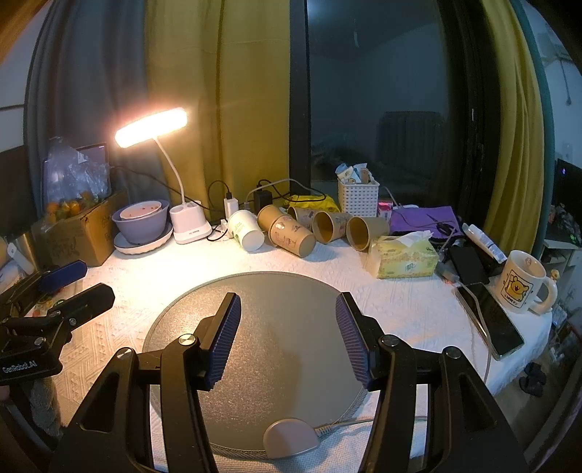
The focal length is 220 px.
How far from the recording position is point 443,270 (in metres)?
0.346

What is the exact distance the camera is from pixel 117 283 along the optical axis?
0.355 meters

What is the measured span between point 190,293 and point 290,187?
0.402m

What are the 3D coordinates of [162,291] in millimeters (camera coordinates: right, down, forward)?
(-228, 96, 355)

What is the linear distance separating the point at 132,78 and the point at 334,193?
0.685m

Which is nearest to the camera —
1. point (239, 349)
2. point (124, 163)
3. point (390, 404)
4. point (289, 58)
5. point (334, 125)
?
point (390, 404)

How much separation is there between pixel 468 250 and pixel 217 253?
1.819ft

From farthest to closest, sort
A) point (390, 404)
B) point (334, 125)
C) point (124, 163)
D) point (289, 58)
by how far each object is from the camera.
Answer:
point (334, 125), point (124, 163), point (289, 58), point (390, 404)

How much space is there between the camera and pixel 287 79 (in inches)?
17.45

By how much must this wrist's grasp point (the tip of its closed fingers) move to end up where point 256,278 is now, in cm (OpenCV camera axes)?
(-5.6, 3.5, 26.5)

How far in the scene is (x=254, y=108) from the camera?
1.561 ft

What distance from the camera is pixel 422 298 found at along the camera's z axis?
0.315 m

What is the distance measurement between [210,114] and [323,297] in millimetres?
488

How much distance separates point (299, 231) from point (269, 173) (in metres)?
0.221

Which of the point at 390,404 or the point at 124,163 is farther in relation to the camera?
the point at 124,163

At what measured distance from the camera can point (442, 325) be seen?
0.257m

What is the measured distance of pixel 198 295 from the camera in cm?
34.8

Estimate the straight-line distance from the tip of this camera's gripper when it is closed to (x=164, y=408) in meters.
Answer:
0.095

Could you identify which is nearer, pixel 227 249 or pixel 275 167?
pixel 227 249

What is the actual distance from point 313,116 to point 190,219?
1.498 feet

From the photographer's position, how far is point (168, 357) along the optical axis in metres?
0.063

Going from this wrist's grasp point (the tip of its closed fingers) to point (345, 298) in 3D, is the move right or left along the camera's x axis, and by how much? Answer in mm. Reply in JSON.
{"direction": "right", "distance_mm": 28}

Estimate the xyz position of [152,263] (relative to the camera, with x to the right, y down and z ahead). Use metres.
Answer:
(-0.299, 0.056, 0.432)

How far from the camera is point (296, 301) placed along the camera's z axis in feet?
1.106

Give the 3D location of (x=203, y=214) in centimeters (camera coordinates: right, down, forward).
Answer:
(-22.8, -6.4, 57.3)

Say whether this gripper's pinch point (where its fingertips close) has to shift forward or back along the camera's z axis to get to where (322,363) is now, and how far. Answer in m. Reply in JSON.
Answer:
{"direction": "forward", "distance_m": 0.104}
